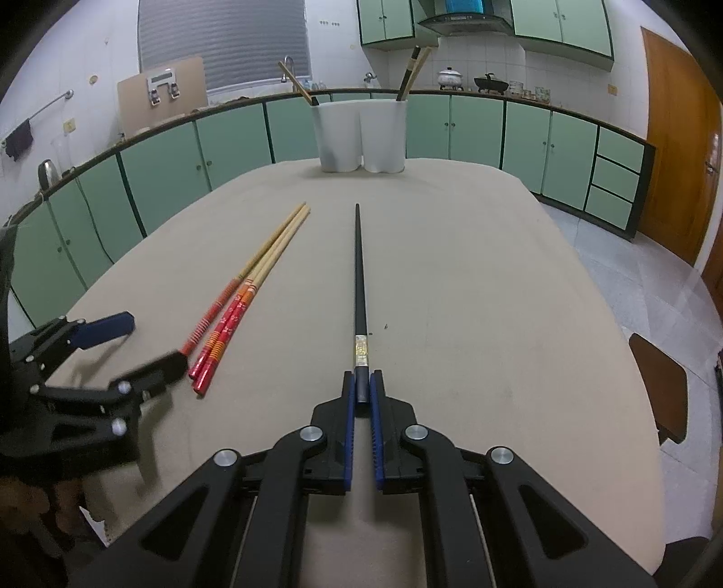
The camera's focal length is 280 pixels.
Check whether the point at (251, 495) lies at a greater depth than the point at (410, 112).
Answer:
no
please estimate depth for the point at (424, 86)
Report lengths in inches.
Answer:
84.5 in
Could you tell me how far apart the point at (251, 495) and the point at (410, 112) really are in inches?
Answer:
106.2 in
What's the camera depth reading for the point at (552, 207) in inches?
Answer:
64.6 in
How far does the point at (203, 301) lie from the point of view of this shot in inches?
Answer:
7.6 in
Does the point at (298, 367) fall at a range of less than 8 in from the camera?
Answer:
yes
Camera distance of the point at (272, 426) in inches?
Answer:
4.6 in
